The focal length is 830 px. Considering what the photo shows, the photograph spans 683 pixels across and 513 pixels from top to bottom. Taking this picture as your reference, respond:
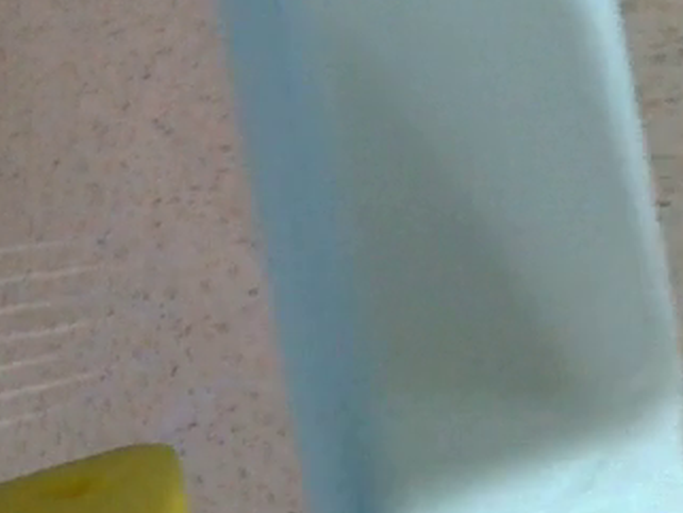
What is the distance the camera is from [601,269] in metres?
0.091

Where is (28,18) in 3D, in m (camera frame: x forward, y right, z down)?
(0.358, -0.131, -0.101)

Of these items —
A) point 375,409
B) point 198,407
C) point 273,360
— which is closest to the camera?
point 375,409

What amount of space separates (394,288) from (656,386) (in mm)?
33

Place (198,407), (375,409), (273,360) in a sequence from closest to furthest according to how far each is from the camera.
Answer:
(375,409)
(273,360)
(198,407)

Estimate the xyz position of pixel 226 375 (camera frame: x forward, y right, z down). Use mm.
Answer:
(279, -36, 38)

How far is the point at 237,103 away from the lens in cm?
25.6

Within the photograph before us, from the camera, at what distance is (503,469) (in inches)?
3.55

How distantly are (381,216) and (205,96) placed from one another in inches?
7.49

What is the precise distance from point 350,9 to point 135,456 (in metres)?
0.054

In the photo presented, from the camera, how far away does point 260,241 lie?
25.6 cm

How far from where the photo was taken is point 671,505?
9.8 cm

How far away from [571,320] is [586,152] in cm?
1.9

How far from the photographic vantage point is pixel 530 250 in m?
0.090

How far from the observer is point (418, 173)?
0.091 metres

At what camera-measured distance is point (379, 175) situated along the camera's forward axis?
0.091 m

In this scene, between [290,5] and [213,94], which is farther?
[213,94]

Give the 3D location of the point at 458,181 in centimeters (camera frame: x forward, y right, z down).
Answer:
(9.1, 1.3, -0.8)

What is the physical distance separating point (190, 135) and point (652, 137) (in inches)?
6.48

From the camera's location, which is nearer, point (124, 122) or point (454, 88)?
point (454, 88)

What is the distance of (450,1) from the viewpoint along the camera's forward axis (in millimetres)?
94

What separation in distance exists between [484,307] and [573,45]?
33mm

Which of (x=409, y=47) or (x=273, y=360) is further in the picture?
(x=273, y=360)
